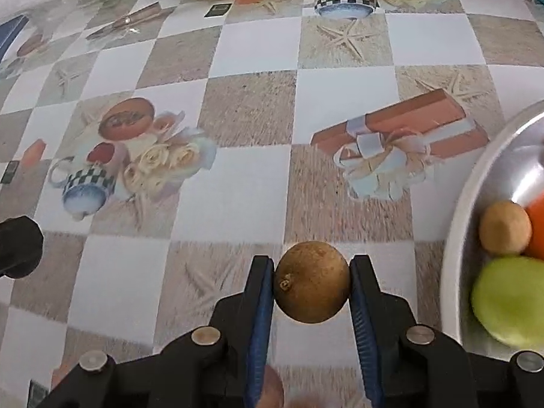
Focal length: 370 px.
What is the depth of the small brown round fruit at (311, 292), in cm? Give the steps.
True size ≈ 2.6 cm
Opposite edges: (311, 240), (311, 324)
Size in pixels = 324 − 240 = 84 px
Distance from the camera = focal length × true size / size in pixels = 370 × 2.6 / 84 = 11.5 cm
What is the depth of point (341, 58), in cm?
24.6
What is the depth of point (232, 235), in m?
0.192
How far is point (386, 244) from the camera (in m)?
0.177
